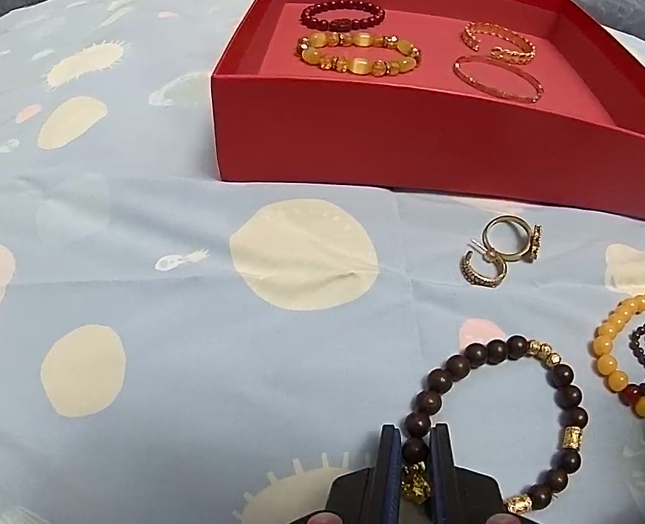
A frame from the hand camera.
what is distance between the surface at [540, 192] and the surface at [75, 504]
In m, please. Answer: I get 0.214m.
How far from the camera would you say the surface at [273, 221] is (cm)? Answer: I'd estimate 17.1cm.
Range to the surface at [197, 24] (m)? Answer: Looks like 0.301m.
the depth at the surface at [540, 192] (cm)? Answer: Maybe 18.1cm.
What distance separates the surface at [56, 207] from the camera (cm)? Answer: I'd say 17.7cm.
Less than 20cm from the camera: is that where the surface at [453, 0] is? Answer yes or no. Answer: No.
